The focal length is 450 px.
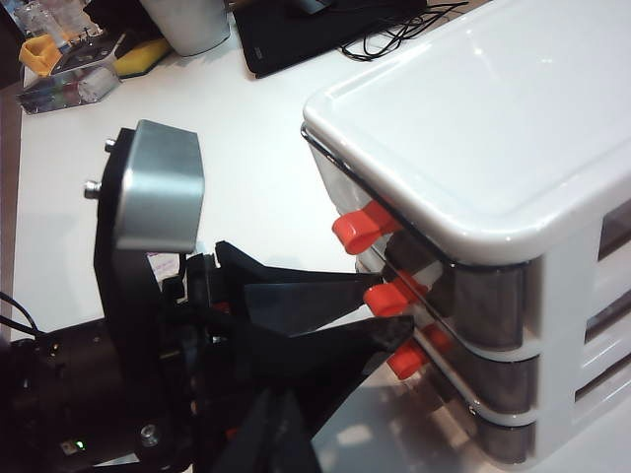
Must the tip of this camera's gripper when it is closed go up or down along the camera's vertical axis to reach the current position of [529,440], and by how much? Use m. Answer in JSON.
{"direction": "down", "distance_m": 0.052}

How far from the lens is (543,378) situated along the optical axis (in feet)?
0.53

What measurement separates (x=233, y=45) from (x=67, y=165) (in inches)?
14.60

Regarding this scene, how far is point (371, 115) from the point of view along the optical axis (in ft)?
0.60

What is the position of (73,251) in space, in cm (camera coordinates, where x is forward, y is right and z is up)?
(47.8, -26.3, -1.8)

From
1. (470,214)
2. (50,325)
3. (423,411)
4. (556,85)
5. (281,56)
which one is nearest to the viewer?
(470,214)

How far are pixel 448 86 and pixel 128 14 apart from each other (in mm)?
945

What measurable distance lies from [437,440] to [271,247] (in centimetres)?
20.8

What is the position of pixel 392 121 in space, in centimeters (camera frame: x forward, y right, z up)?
(17.6, 2.8, 4.4)

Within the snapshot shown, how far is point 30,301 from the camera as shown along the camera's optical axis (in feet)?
1.43

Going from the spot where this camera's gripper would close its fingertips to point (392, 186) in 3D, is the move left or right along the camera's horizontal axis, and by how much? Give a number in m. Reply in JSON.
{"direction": "right", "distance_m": 0.033}

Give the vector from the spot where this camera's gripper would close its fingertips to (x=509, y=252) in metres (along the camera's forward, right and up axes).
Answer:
(0.022, 0.058, 0.033)

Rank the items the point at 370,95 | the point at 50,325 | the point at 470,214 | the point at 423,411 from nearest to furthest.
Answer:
the point at 470,214
the point at 370,95
the point at 423,411
the point at 50,325

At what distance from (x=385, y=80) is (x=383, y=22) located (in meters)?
0.52

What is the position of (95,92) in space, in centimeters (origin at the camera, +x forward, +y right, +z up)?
(82.4, -41.3, 26.1)

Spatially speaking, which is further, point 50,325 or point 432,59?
point 50,325

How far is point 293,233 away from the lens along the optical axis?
15.54 inches

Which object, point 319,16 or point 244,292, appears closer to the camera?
point 244,292

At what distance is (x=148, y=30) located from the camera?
3.046 ft

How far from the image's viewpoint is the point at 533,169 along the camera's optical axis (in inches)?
5.19

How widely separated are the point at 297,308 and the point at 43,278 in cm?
36.0

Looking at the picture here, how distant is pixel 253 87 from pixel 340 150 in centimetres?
52.9

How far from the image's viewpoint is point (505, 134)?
14.9 cm

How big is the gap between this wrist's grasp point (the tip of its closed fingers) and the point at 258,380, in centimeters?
7.0

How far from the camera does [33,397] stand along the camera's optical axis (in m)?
0.16

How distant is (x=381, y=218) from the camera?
167 millimetres

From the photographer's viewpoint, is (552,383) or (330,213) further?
(330,213)
